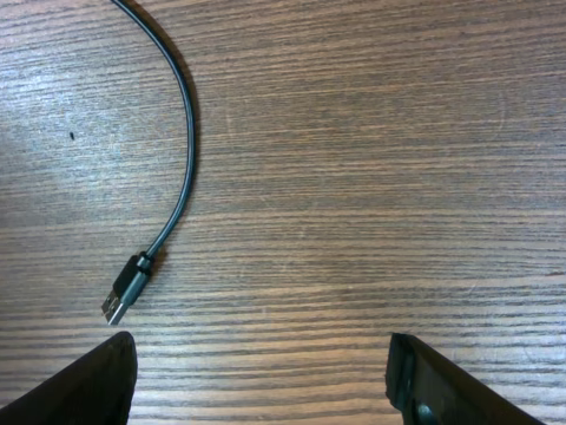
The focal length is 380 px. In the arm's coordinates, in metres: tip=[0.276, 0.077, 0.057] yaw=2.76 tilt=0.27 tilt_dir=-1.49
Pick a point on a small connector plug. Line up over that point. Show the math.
Small connector plug: pixel (133, 278)
Going straight down, the gripper lands at: (288, 263)
Error right in the picture ≈ -0.068 m
Error up in the picture ≈ -0.009 m
Picture right, in the arm's axes = (cos(yaw), sin(yaw)) = (cos(2.76), sin(2.76)) = (-0.928, 0.372)
Picture up, in the arm's axes = (-sin(yaw), cos(yaw)) = (-0.372, -0.928)
Move = error right × picture right + error up × picture up = -0.068 × (-0.928, 0.372) + (-0.009) × (-0.372, -0.928) = (0.066, -0.017) m
Goal = tip + move = (0.276, 0.077) + (0.066, -0.017) = (0.342, 0.060) m
Length of the move = √(0.066² + (-0.017)²) = 0.068 m
Lined up to begin with (within 0.02 m)? 0.068 ≥ 0.02, so no
